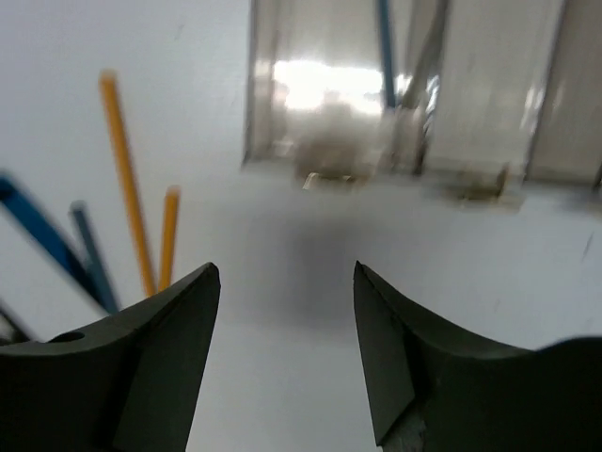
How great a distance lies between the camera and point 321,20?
0.671ft

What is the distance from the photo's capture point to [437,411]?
6.0 cm

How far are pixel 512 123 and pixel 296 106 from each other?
12.6cm

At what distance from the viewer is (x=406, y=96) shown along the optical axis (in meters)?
0.212

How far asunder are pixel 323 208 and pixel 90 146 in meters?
0.153

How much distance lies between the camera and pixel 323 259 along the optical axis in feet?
0.797

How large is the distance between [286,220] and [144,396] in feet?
0.549

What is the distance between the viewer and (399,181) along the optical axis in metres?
0.226

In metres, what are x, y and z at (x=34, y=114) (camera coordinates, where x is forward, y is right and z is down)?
(0.229, -0.168, -0.074)

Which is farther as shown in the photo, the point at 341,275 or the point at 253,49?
the point at 341,275

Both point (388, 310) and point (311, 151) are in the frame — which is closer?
point (388, 310)

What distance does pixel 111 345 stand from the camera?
0.221 ft

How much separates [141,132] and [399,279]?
0.189 metres

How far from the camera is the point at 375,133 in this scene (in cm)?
21.9

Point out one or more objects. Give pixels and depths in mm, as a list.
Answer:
- thin blue utensil (385,42): 205 mm

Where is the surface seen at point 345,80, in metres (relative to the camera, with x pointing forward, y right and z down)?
(0.212, 0.026, -0.087)

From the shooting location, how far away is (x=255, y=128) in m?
0.223

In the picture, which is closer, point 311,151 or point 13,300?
point 311,151
